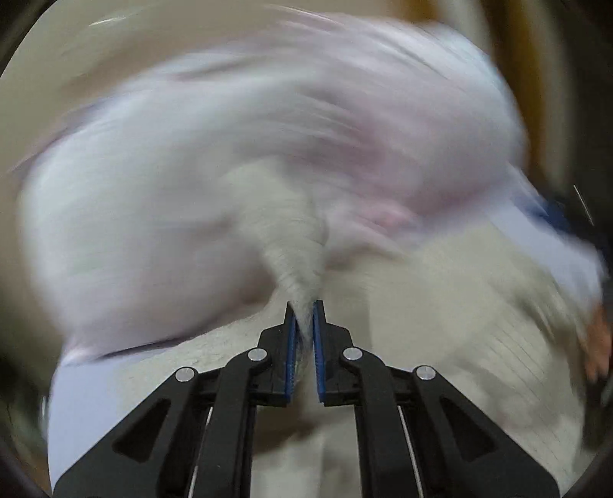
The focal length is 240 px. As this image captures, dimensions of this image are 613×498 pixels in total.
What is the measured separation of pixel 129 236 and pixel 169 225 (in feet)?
0.172

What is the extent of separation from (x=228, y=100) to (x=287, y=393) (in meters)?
0.274

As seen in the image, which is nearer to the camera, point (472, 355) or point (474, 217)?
point (472, 355)

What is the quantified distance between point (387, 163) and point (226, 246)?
234 millimetres

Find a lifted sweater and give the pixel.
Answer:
(295, 245)

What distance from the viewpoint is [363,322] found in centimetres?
21.8

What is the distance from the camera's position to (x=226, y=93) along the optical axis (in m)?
0.219

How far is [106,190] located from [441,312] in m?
0.375

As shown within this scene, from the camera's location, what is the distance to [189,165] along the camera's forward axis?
0.216m

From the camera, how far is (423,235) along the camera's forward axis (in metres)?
0.312

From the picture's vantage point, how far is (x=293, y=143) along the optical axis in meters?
0.248

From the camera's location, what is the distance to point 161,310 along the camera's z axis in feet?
0.779

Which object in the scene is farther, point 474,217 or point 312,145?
point 474,217

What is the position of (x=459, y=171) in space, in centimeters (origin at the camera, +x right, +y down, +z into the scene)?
(24.4, -12.1, 30.3)

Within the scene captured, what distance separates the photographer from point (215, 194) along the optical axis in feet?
0.749

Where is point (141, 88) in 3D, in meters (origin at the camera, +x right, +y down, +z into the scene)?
(-0.198, -0.193, 0.183)

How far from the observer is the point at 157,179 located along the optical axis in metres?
0.207

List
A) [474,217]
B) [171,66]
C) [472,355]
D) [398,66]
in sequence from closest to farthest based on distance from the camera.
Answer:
[472,355]
[171,66]
[398,66]
[474,217]
